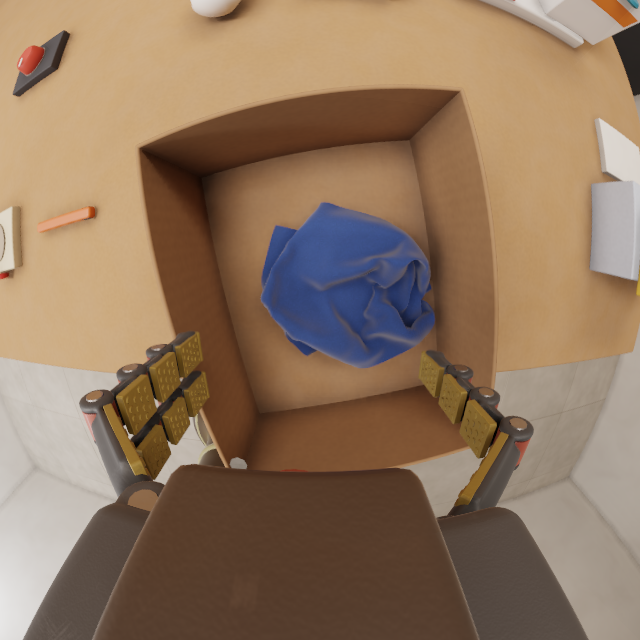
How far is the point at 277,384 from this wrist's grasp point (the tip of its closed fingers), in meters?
0.182

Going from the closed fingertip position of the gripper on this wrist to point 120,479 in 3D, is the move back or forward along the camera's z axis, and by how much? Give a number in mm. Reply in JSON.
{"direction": "back", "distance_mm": 114}

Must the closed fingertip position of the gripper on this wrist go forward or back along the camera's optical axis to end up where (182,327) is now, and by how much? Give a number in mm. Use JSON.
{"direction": "forward", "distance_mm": 31}

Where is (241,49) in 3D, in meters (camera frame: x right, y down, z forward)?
(-0.095, -0.326, 0.224)

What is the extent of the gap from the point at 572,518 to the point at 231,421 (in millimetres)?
2497

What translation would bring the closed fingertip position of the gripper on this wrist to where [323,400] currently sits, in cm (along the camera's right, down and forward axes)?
(0.9, 7.2, 17.6)

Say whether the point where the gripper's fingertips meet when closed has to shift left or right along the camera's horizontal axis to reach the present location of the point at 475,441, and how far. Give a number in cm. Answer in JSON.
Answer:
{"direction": "right", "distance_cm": 6.9}

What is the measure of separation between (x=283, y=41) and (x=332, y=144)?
0.167m

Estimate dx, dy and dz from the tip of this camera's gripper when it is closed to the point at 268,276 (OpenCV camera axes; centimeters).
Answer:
(-4.9, -7.3, 12.8)

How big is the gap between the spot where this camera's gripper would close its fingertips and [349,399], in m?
0.195

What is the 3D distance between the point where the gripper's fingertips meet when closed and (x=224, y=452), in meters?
0.129

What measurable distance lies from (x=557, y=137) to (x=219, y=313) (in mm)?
517

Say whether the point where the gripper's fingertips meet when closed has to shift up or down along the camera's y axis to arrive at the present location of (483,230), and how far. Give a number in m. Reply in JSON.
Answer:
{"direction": "up", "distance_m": 0.093}

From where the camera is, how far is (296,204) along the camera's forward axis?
28.0 centimetres

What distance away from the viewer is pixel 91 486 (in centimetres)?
142.7

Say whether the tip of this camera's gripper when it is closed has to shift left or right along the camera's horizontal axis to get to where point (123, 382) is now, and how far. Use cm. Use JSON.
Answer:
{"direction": "left", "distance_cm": 7.5}

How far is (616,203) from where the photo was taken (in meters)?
0.222

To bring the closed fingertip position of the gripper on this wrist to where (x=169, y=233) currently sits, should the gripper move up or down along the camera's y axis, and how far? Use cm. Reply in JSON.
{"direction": "up", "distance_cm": 9.4}

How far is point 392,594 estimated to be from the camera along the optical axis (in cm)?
1.5

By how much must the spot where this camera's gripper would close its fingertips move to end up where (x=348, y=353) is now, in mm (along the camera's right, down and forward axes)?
(35, 8, 130)
